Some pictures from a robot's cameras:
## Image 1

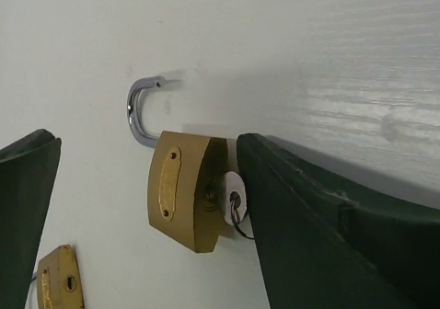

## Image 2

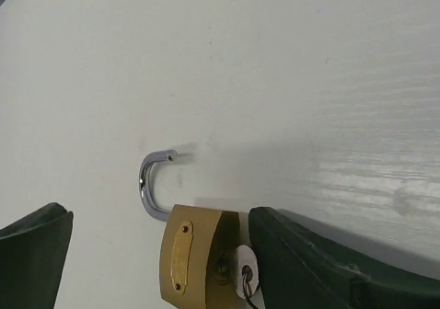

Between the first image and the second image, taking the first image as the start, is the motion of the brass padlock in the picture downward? Yes.
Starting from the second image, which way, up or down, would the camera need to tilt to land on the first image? Down.
